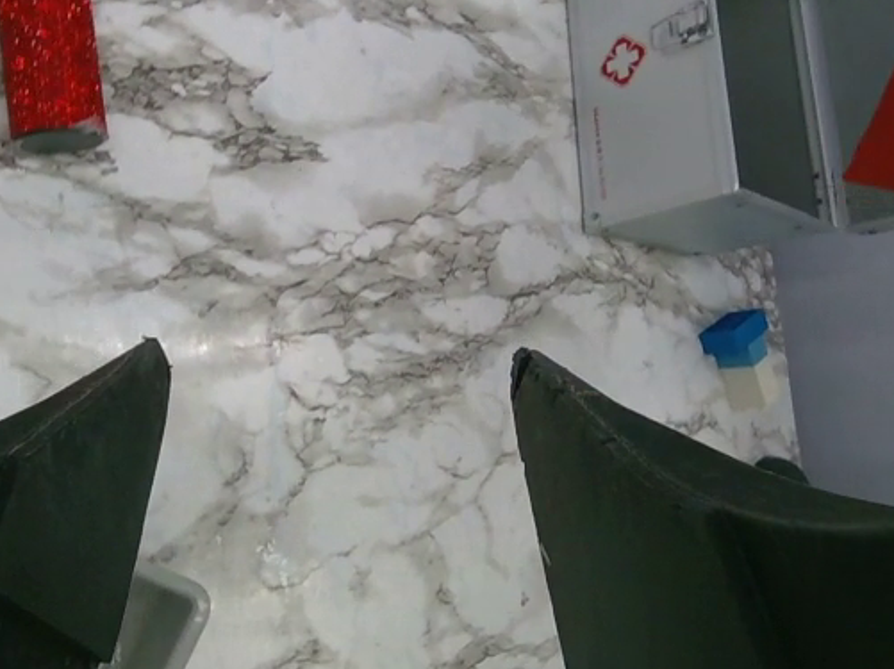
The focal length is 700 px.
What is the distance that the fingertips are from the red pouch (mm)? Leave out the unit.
379
